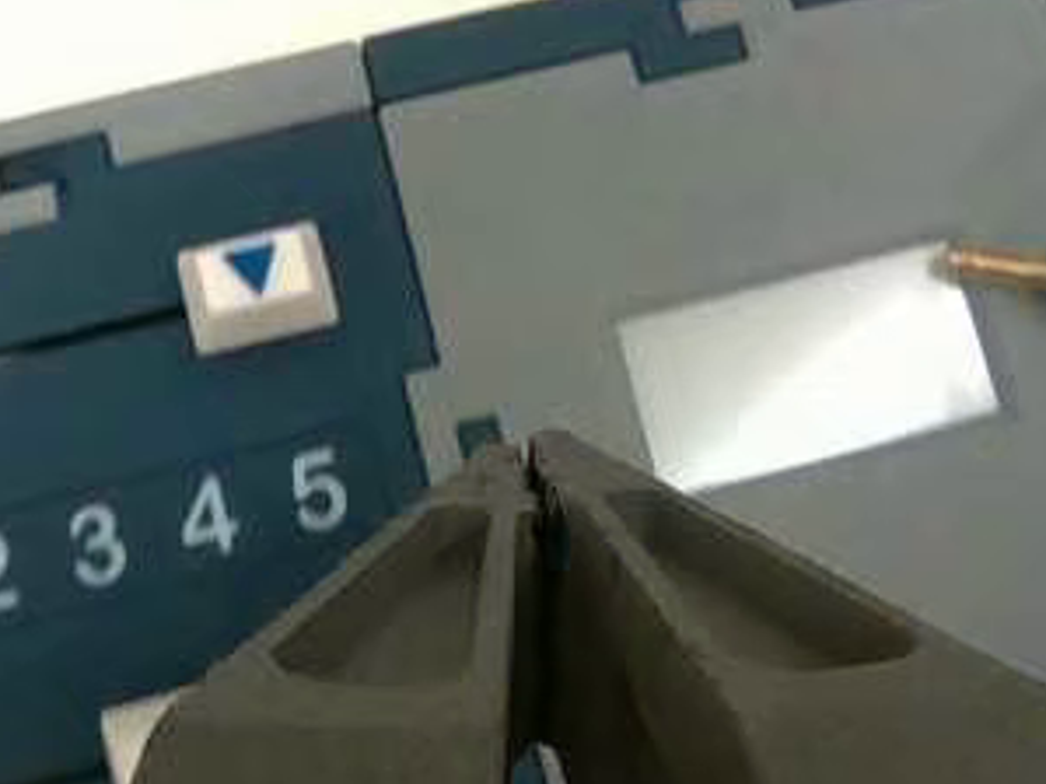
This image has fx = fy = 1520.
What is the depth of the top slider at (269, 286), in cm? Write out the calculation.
Physical size ≈ 1.8 cm
Opposite edges: (188, 306), (327, 273)
Apparent size = √((327 − 188)² + (306 − 273)²) = 143 px
Depth = focal length × physical size ÷ apparent size = 1520 × 1.8 ÷ 143 = 19.1 cm
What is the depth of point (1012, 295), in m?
0.210
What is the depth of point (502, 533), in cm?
11.2
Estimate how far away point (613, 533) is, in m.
0.111
